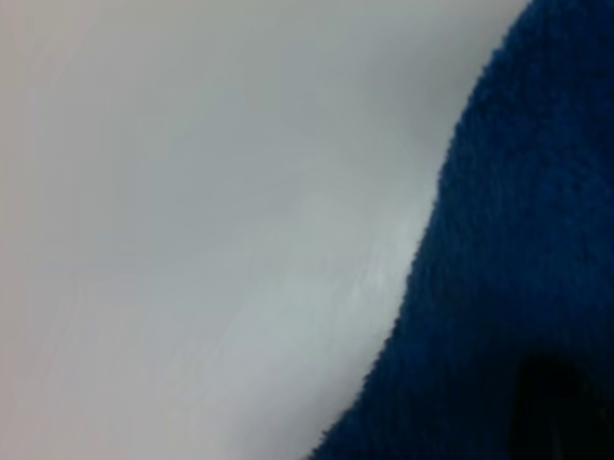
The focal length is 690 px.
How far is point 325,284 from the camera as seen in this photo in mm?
138

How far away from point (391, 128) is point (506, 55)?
0.024 m

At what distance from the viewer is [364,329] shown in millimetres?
138

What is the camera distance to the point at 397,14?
5.09 inches

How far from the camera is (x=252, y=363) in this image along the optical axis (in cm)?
14.3

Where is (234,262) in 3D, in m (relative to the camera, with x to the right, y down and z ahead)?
(-0.015, 0.007, 0.141)

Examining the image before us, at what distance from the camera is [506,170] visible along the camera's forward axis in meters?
0.126

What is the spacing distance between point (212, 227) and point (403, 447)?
5.6cm

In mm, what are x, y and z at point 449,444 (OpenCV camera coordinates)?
(25, 38, 124)

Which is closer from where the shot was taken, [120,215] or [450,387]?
[450,387]

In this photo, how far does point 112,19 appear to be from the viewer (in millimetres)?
139

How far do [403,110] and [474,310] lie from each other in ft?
0.131

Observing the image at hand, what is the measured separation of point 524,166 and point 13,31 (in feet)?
0.349

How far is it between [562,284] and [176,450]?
0.283 feet

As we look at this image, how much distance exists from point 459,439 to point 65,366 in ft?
0.277

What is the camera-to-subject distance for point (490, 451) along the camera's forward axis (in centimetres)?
12.2

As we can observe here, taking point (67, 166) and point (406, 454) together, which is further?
point (67, 166)

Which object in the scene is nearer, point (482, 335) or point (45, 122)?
point (482, 335)

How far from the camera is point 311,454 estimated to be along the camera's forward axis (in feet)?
0.464

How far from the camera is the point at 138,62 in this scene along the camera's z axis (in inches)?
5.49

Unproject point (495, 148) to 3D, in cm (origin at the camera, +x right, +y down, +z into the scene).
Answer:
(3.5, -1.5, 12.7)
